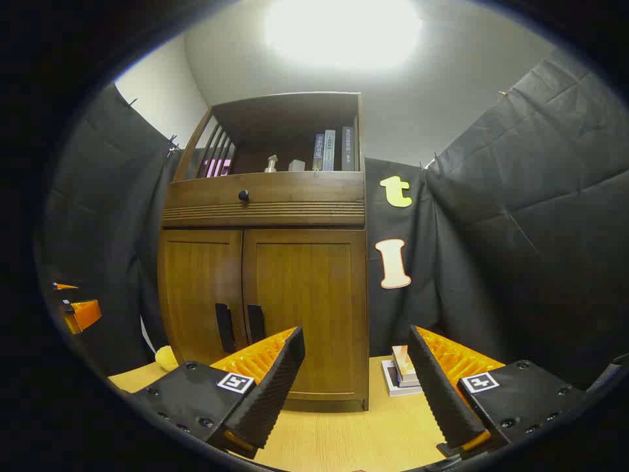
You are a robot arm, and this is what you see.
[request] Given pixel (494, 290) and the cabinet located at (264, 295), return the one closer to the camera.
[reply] the cabinet located at (264, 295)
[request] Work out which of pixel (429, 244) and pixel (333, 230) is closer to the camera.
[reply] pixel (333, 230)
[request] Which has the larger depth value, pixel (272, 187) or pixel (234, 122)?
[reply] pixel (234, 122)
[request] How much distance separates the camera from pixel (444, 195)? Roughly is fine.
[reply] roughly 106 centimeters
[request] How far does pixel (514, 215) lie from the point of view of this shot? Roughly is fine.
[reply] roughly 50 centimeters
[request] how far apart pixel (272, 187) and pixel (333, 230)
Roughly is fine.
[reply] roughly 19 centimeters
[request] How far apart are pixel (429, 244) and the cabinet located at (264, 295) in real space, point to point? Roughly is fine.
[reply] roughly 110 centimeters
